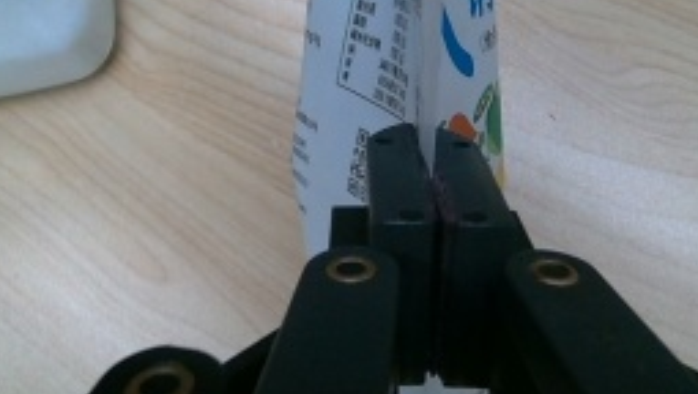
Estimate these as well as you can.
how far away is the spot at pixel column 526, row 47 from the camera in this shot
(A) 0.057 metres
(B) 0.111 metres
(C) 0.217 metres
(C)
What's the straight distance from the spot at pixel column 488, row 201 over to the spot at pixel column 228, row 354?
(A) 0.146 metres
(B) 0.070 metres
(A)
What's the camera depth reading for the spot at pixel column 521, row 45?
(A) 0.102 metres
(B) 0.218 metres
(B)
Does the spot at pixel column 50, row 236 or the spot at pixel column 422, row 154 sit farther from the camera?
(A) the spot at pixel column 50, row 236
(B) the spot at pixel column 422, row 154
(A)
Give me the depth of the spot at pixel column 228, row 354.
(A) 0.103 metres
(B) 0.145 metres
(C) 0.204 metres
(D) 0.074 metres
(C)
